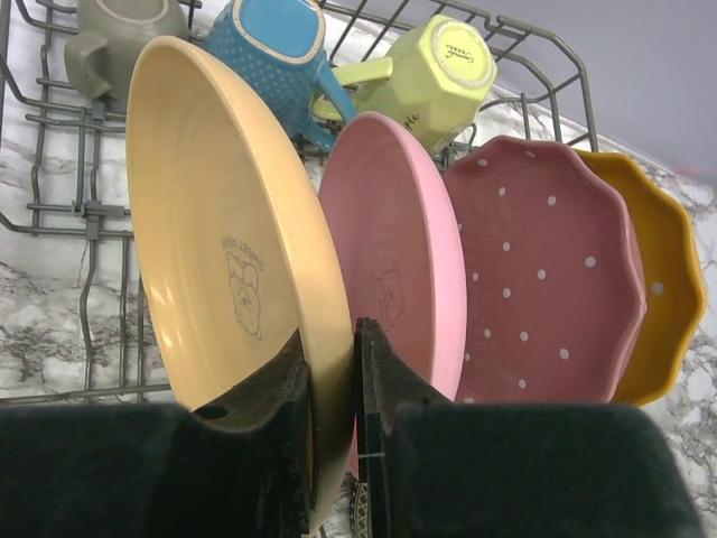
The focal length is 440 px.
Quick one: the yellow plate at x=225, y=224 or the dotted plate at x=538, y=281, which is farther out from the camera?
The dotted plate, I'd say.
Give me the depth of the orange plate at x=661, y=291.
Maybe 25.5 centimeters.
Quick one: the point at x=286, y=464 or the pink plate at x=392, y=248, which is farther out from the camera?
That would be the pink plate at x=392, y=248.
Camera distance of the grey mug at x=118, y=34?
Depth: 25.3 centimeters.
